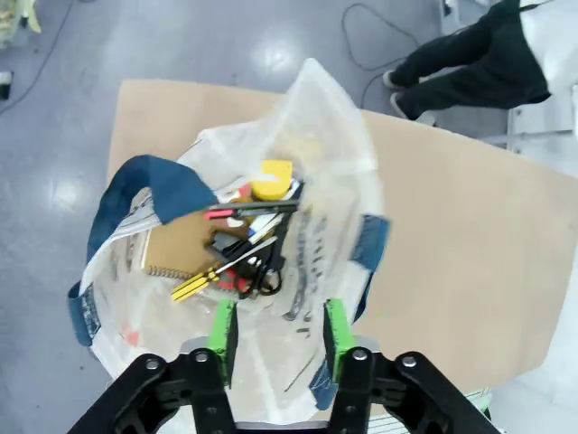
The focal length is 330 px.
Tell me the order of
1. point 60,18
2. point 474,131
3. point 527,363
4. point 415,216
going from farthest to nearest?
point 474,131
point 60,18
point 527,363
point 415,216

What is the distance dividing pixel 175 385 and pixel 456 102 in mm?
1238

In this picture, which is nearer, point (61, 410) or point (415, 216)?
point (415, 216)

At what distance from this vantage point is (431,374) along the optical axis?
0.288ft

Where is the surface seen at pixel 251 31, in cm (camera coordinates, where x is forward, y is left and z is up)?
(132.0, 16.9, 86.6)

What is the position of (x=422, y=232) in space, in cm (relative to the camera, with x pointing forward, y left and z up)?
(57.4, -24.7, -2.1)

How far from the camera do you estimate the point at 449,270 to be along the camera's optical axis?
598 mm

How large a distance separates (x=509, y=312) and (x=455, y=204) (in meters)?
0.347

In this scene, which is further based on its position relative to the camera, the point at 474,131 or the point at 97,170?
the point at 474,131

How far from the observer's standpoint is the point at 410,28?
4.842ft

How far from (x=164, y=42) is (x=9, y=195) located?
1043 millimetres

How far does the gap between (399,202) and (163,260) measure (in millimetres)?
401

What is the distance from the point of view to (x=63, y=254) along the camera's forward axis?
1253 mm

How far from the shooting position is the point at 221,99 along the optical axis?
1.561 ft

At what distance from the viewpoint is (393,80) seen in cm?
137.8

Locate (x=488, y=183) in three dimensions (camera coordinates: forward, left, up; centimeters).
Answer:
(59.9, -41.8, 8.0)

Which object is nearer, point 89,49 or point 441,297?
point 441,297

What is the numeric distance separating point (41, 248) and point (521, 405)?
2.317 meters

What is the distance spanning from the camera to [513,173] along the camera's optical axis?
615 millimetres

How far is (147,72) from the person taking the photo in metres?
1.253

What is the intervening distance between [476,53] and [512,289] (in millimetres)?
760

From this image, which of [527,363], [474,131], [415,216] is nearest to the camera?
[415,216]

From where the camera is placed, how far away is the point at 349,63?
1.429 metres
